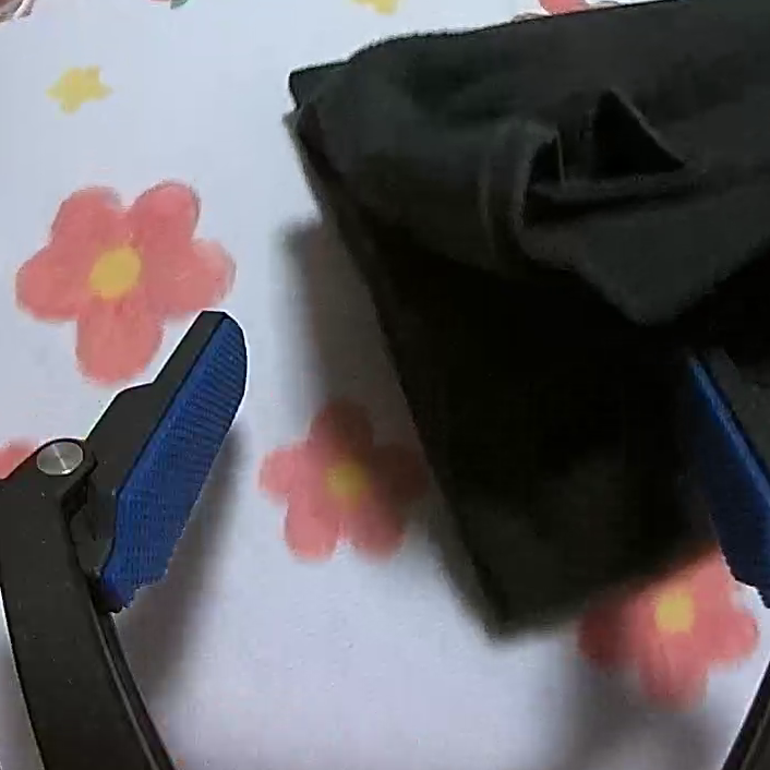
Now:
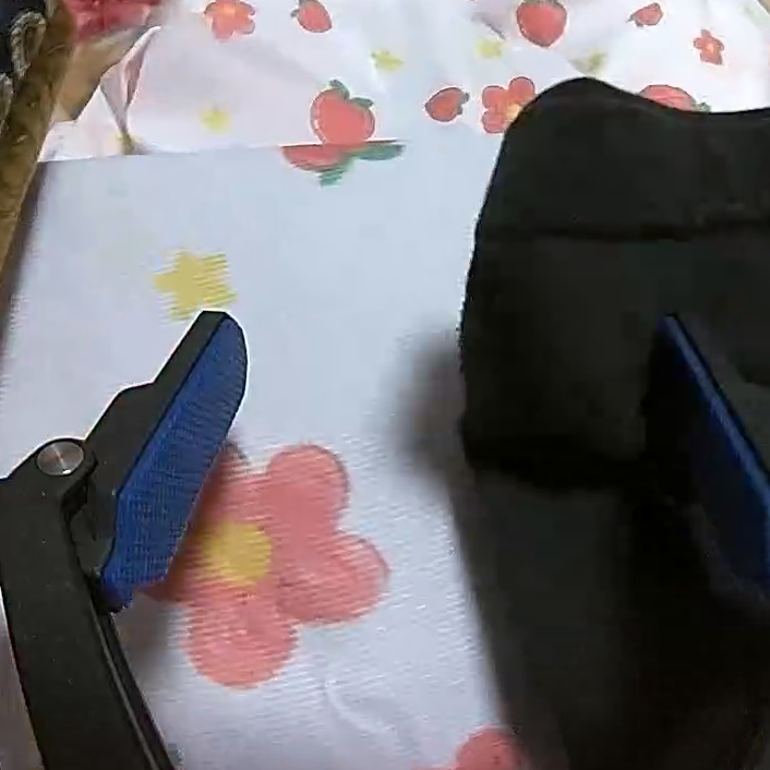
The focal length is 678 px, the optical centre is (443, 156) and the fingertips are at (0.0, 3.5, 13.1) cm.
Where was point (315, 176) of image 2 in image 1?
[162, 6]
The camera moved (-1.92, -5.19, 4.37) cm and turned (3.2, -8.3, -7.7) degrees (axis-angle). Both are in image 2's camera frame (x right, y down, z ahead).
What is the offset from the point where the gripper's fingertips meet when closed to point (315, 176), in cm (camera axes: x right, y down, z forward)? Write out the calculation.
Match in image 1: (162, 6)
Lens distortion: too large to triangulate
Depth ≈ 17.0 cm
Right of the camera = (x - centre x) · depth / focal length = (315 - 443) · 17.0 / 678 = -3.2 cm
Down from the camera = (y - centre y) · depth / focal length = (176 - 156) · 17.0 / 678 = 0.5 cm
From the fingertips = (right, down, depth) - fingertips = (-3.2, 0.5, 17.0) - (0.0, 3.5, 13.1) = (-3.2, -3.0, 3.9) cm
Between the fingers? no
